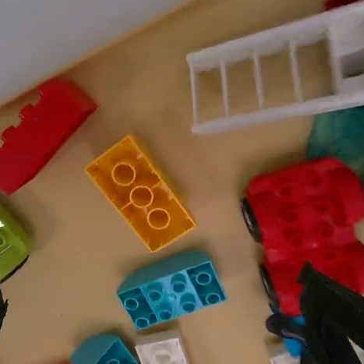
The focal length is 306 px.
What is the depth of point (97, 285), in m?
0.218
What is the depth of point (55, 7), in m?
0.169
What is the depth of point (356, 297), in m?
0.073
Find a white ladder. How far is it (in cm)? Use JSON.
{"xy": [361, 93], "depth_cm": 12.6}
